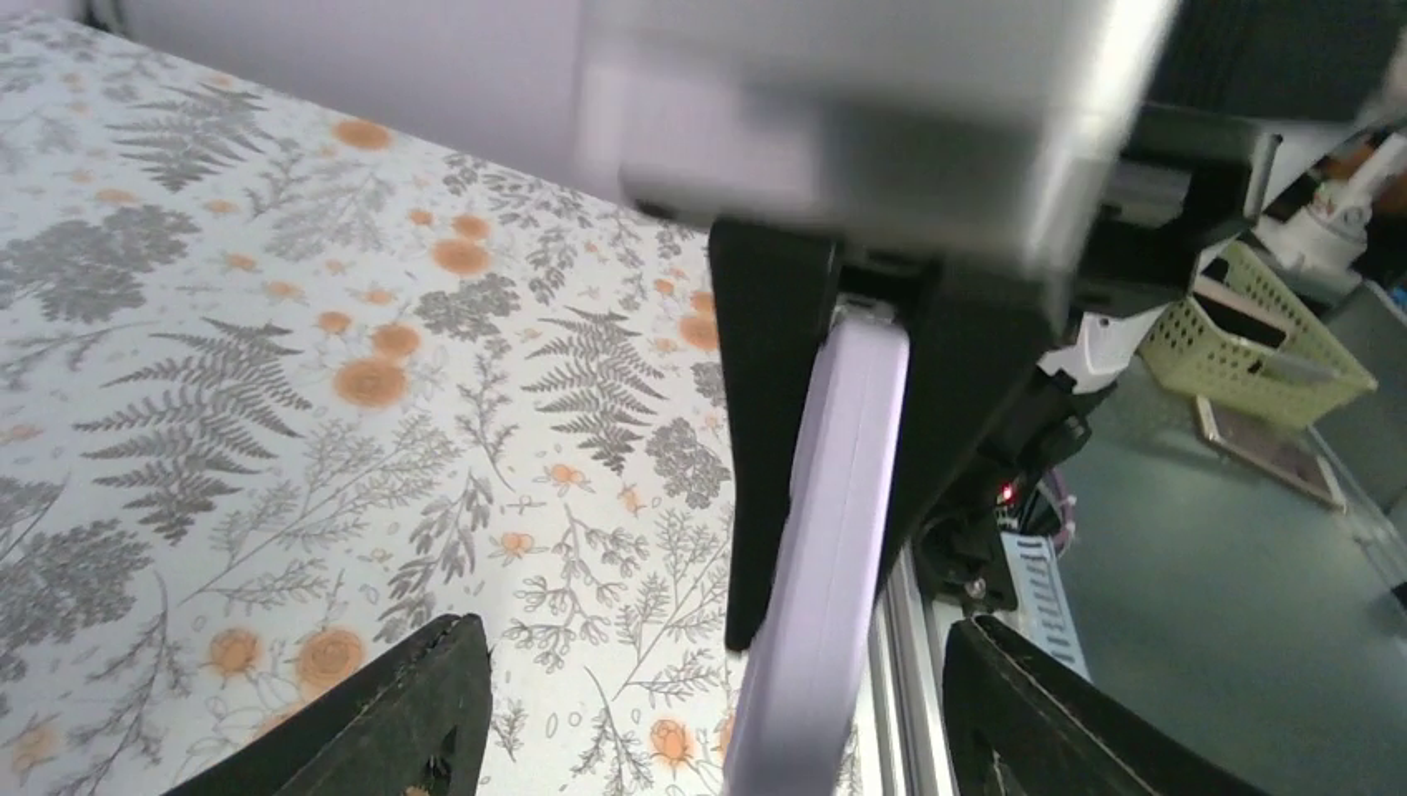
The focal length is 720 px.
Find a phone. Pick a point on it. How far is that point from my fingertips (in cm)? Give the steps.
Where the fingertips would meet: pixel (720, 655), depth ≈ 9.5 cm
Phone: pixel (1238, 431), depth ≈ 74.9 cm
Ahead = object depth - fingertip depth = 74.9 - 9.5 = 65.4 cm
Right of the fingertips ≈ 55.9 cm
Down from the fingertips ≈ 0.4 cm
Distance = √(ahead² + right² + down²) = √(65.4² + 55.9² + 0.4²) = 86.0 cm
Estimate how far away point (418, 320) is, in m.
0.487
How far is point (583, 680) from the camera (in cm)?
35.8
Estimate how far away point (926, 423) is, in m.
0.111
